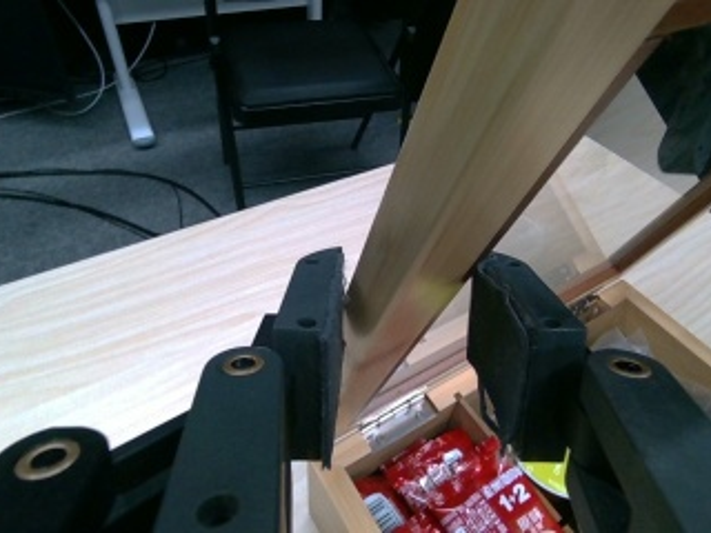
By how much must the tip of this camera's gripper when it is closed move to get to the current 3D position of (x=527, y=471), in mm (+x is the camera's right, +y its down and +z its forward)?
(64, 84, 99)

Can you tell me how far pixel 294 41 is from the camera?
4.041 ft

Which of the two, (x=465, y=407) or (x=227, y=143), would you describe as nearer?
(x=465, y=407)

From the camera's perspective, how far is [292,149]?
166.7 cm

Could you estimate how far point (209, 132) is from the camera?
1.70 metres

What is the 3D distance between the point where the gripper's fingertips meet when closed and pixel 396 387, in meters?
0.14

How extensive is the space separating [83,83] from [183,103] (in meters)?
0.37

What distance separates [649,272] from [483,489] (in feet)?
1.00

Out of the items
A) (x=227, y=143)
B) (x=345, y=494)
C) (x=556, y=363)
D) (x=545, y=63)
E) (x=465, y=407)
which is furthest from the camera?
(x=227, y=143)

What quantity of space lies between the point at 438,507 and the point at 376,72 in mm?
1097

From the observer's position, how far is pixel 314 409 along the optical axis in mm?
78

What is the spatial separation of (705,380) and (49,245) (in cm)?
142.9

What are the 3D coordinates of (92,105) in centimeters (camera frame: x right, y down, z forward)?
(-94.2, -57.7, 174.5)

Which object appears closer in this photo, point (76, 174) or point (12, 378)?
point (12, 378)

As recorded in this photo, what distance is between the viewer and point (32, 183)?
4.759 feet

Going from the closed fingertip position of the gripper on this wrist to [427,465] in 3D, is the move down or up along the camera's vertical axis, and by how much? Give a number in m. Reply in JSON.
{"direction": "down", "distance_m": 0.084}

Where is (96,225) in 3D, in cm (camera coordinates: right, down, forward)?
(-71.3, -11.3, 134.5)

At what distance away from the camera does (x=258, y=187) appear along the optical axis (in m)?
1.50

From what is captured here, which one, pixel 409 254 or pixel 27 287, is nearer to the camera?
pixel 409 254

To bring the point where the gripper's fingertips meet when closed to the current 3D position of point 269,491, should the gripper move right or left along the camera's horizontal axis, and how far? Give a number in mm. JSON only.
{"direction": "left", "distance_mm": 22}

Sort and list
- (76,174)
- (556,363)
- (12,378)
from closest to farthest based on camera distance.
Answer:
(556,363), (12,378), (76,174)

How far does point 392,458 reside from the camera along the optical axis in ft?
0.76

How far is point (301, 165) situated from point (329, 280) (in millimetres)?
1562

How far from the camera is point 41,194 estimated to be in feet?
4.66

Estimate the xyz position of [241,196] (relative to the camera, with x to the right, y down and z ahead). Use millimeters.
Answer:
(-281, -172, 1199)

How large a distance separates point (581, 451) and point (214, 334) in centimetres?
30.8

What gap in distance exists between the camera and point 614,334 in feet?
0.87
